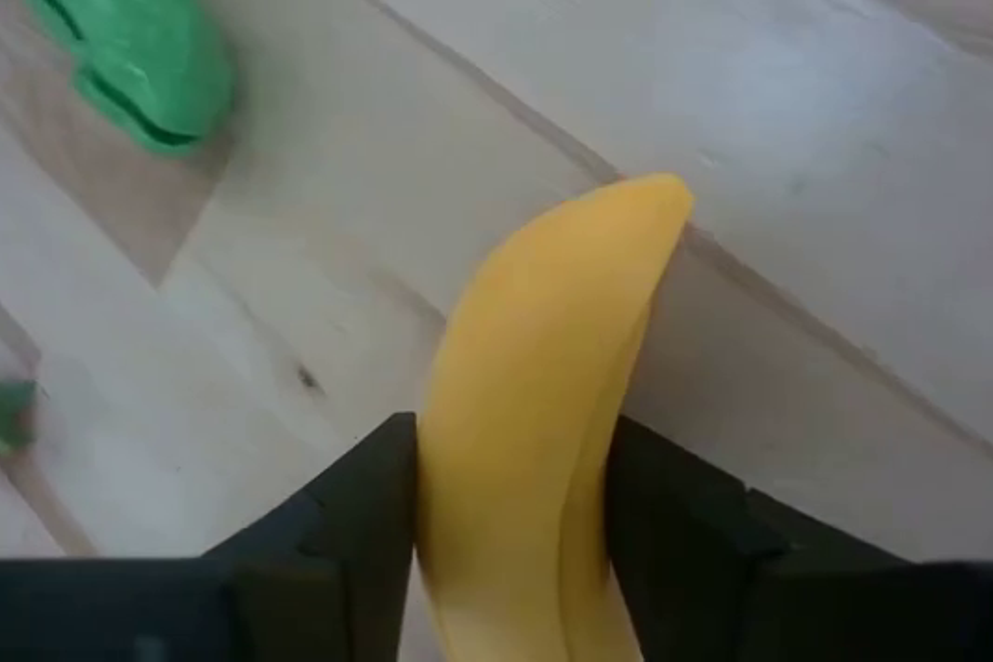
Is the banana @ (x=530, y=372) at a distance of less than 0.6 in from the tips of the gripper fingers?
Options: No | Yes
No

